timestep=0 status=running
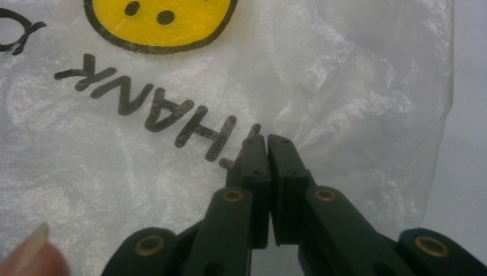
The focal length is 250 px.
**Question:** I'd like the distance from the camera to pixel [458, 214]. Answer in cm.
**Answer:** About 13.2cm

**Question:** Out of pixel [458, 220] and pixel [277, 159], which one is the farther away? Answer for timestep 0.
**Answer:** Pixel [458, 220]

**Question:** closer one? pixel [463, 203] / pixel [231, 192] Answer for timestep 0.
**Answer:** Pixel [231, 192]

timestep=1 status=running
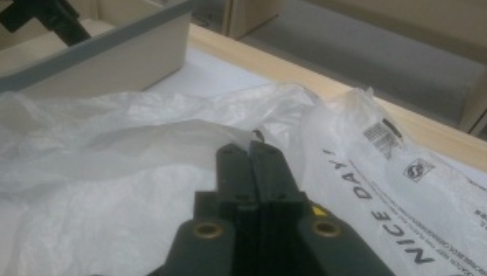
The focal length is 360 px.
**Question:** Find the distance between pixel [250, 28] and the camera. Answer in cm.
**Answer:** About 213.9cm

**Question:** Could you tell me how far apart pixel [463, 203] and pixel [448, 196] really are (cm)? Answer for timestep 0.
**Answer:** About 0.7cm

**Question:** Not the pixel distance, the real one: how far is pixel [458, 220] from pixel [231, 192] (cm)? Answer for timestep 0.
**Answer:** About 13.4cm

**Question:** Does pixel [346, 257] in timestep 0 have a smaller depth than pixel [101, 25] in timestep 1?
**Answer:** Yes

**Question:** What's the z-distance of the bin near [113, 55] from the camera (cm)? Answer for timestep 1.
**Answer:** About 32.5cm

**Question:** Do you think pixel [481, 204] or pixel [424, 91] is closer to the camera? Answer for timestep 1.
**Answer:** Pixel [481, 204]

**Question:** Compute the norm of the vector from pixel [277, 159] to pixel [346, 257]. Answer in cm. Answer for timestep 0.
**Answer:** About 4.4cm

